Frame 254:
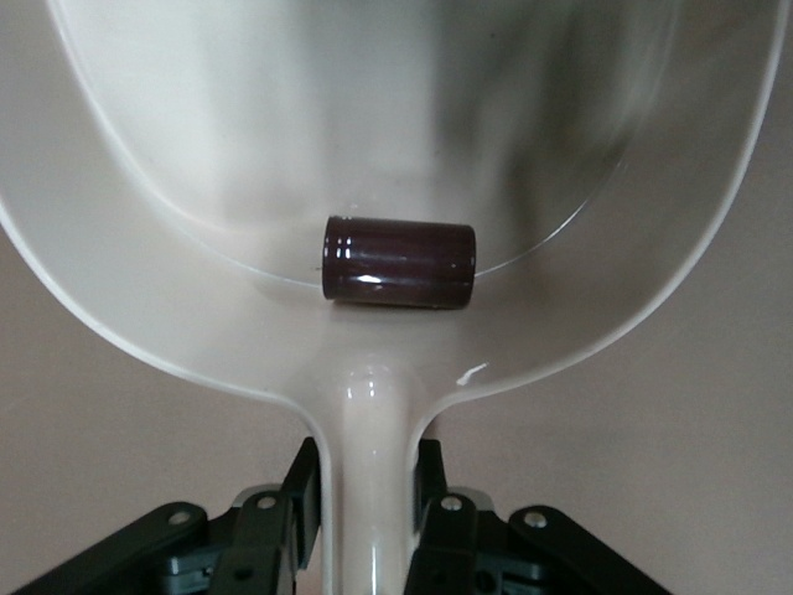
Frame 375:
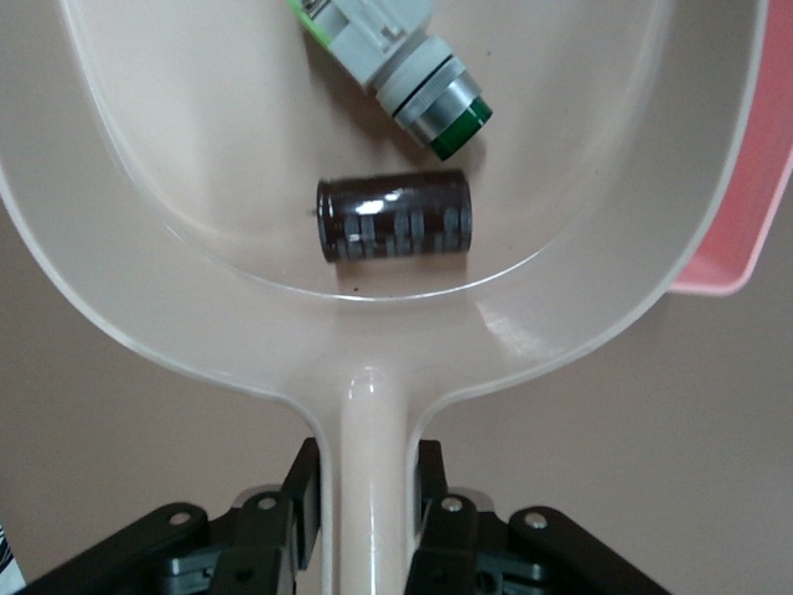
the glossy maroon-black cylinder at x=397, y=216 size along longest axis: 5.3 cm
